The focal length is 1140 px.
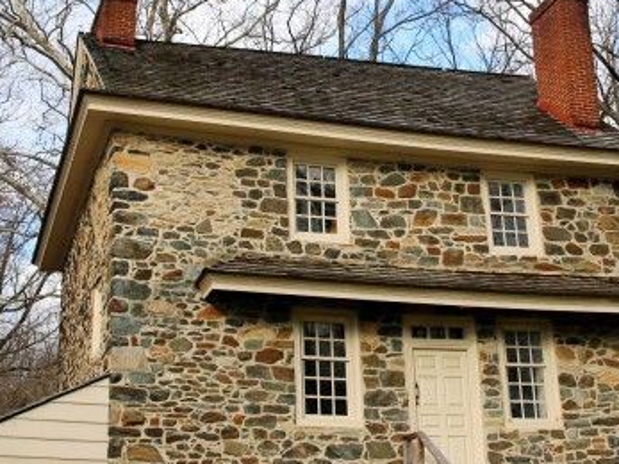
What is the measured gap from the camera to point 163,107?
48.1 ft

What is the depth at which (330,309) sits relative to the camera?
15.0 meters

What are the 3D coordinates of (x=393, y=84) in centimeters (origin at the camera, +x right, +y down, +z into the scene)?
(137, -241, 1855)

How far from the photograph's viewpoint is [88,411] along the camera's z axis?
44.7ft

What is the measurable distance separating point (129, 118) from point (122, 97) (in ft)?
1.17

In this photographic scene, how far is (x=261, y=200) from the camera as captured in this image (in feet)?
50.2

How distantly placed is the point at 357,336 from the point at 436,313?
1156 mm

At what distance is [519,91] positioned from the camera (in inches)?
759

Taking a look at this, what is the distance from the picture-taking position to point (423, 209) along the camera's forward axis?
16033mm

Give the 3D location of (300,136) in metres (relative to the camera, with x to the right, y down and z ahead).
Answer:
(-0.12, -1.29, 15.37)

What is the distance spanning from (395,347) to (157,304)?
3164 mm

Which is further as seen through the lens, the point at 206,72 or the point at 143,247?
the point at 206,72

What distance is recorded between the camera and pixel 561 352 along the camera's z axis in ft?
51.3

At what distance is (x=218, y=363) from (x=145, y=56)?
18.2 ft

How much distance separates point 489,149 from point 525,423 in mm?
3810

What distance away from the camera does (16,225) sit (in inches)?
1062

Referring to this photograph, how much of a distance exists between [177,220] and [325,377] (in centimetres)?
278

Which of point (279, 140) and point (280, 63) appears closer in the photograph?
point (279, 140)

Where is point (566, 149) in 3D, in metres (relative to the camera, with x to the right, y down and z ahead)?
(3.71, -1.20, 16.36)

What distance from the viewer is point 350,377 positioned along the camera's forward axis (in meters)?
14.8
